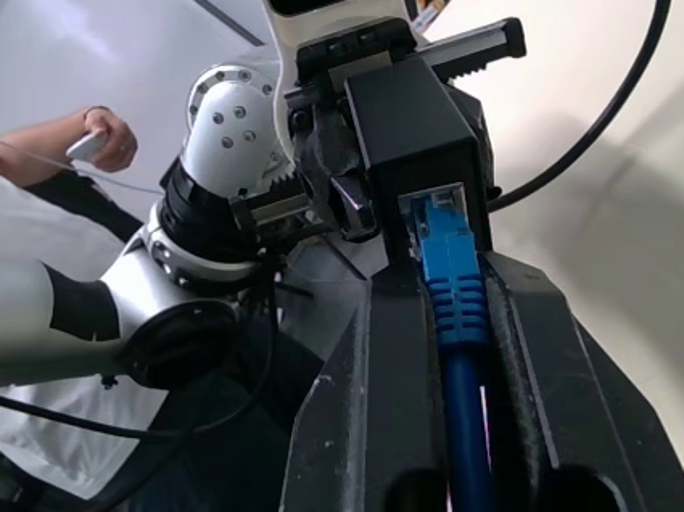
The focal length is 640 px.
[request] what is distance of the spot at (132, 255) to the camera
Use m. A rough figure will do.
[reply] About 0.36m from the camera.
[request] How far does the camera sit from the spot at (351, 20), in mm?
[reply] Close to 186mm.
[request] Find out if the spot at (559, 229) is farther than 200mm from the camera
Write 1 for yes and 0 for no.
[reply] 1
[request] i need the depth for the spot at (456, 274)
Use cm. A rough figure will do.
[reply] 9cm from the camera.
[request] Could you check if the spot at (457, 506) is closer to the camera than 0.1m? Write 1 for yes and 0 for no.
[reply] 1
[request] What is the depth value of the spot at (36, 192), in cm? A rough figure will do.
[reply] Somewhere near 99cm.
